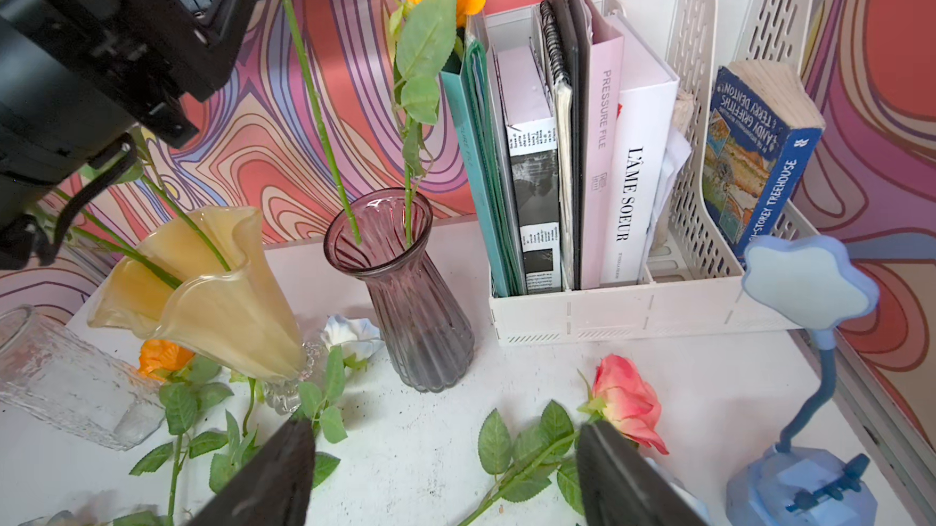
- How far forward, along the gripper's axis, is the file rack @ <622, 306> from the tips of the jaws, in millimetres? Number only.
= 247
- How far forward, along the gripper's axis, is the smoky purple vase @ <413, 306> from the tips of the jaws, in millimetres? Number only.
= 216
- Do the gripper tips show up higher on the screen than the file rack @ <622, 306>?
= nope
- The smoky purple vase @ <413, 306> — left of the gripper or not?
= yep
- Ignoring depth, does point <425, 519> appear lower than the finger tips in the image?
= yep
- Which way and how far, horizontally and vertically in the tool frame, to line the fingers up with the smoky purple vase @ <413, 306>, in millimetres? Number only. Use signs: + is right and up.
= -40, -120
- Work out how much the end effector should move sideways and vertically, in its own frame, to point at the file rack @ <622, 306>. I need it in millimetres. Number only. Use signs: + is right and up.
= 177, -142
